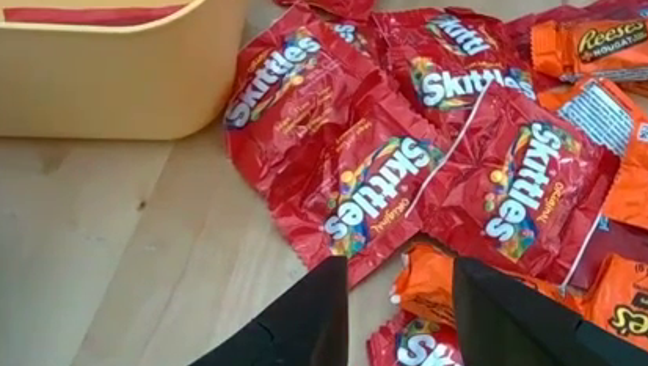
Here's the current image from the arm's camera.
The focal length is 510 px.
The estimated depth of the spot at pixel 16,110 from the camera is 21.9 cm.
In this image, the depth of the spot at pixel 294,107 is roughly 23.9 cm.
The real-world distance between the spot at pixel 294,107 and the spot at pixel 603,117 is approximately 14.8 cm.
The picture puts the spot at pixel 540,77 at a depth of 26.4 cm.
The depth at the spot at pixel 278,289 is 20.7 cm.
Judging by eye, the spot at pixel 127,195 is 23.4 cm from the camera.
